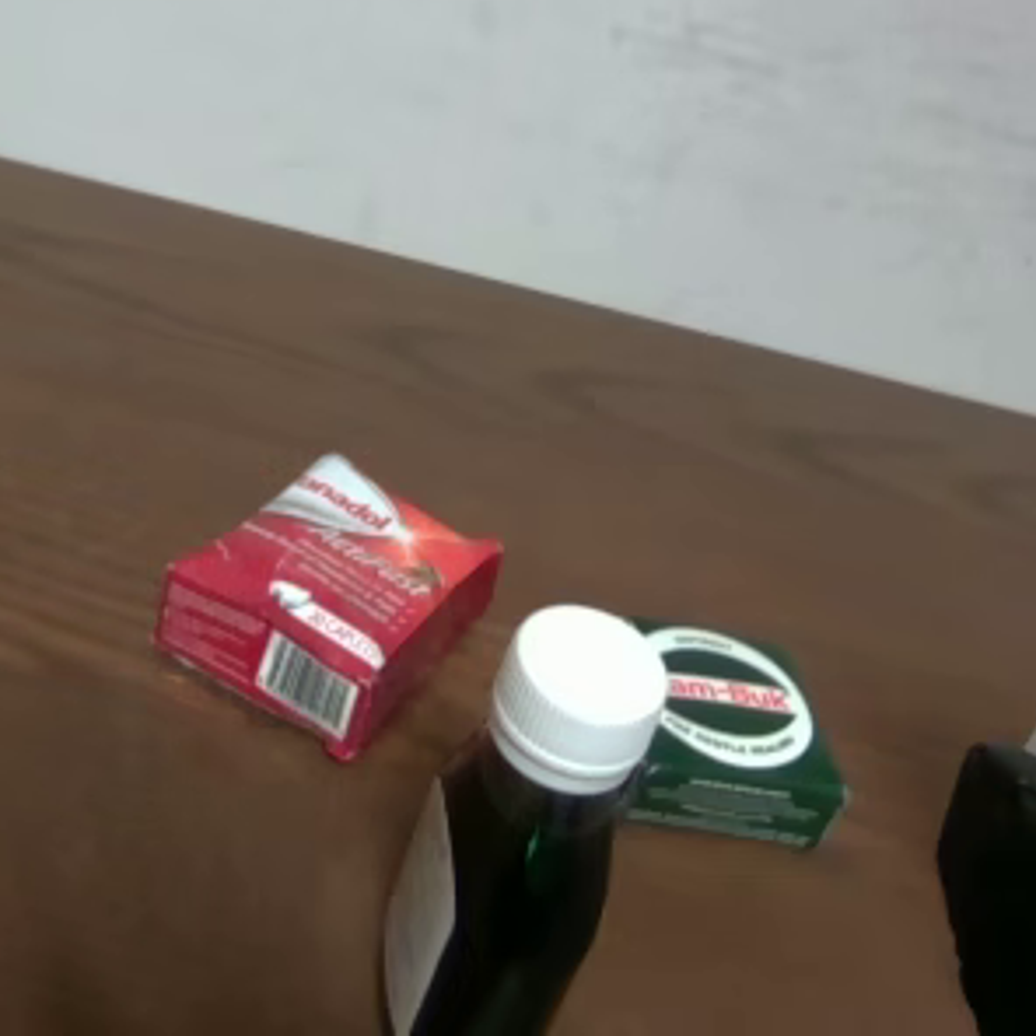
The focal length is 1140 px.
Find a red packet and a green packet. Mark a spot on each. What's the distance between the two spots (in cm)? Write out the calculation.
Red packet: pixel (327, 593), depth: about 32.1 cm
Green packet: pixel (729, 736), depth: about 32.2 cm
Difference across the image: about 12.1 cm
Depth difference = 32.2 - 32.1 = 0.1 cm
Distance = sqrt(difference across the image^2 + depth difference^2) = sqrt(12.1^2 + 0.1^2) = 12.1 cm
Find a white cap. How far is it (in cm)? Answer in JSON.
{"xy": [582, 694], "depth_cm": 20.0}
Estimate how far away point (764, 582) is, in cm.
43.8
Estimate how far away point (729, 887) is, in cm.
31.2
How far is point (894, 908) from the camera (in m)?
0.32
